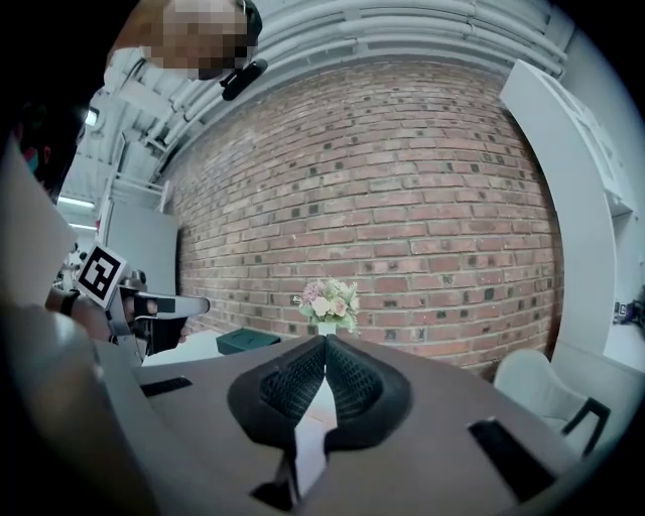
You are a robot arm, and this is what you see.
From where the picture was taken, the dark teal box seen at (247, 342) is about 52.3 centimetres away.
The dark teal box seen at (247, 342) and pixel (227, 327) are 30.1 centimetres apart.
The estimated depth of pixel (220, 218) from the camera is 78.3 centimetres.
